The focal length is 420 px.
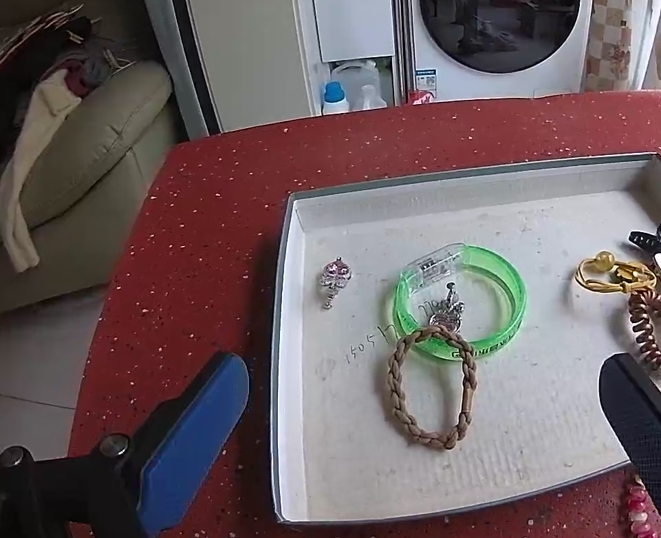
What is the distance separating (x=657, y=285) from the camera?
20.7 centimetres

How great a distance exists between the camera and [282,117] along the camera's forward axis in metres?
1.040

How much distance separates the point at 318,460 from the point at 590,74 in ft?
4.861

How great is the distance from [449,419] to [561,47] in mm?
1301

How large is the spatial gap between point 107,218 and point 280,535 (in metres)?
0.847

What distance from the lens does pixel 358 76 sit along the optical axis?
1.215m

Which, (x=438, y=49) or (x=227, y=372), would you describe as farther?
(x=438, y=49)

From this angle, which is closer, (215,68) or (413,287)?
(413,287)

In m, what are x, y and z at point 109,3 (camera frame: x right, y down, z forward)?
(-0.723, -0.750, 0.975)

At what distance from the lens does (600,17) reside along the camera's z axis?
3.204 feet

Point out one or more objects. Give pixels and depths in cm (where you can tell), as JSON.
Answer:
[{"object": "pink-yellow coil bracelet", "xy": [640, 523]}, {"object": "yellow tie", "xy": [611, 276]}, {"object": "green bangle", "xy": [460, 300]}, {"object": "braided brown band", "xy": [432, 386]}, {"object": "small pink charm", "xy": [336, 280], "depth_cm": 26.4}, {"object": "sofa", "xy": [75, 149], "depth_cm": 72.9}]

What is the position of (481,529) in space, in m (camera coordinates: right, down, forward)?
(0.062, 0.122, 0.160)

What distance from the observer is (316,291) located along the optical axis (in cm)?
27.0

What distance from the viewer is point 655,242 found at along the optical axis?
0.220 metres

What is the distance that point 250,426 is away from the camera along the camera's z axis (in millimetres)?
222

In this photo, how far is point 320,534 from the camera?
0.176m

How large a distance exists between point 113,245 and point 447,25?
1.060 m

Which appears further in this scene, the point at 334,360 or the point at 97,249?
the point at 97,249
